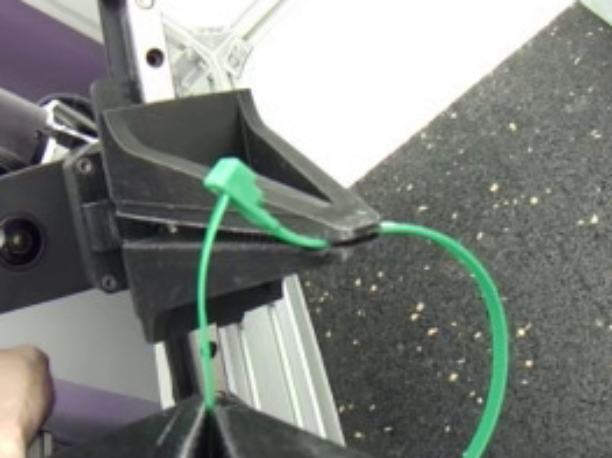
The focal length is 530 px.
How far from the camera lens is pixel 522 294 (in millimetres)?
341

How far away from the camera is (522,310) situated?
0.337 meters

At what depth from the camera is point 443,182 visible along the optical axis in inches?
16.54

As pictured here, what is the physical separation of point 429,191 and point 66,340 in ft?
4.910

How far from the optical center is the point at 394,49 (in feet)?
1.737

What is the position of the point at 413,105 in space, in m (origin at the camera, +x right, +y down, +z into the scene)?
(0.103, -0.116, 0.483)

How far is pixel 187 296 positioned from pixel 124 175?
0.037 metres

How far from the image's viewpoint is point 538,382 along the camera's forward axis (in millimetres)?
308

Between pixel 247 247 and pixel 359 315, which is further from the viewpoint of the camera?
pixel 359 315

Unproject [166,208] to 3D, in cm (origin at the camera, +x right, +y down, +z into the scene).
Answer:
(-3.5, -0.5, 13.0)

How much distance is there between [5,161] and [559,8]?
1.449 feet

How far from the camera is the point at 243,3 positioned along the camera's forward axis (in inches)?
28.59

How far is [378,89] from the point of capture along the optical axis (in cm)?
52.6

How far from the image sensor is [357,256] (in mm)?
452

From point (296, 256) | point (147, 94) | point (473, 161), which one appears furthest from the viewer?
point (473, 161)

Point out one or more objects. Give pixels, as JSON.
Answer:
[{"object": "tie", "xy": [499, 352]}]

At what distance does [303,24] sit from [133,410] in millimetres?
1476

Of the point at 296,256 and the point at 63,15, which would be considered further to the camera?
the point at 63,15
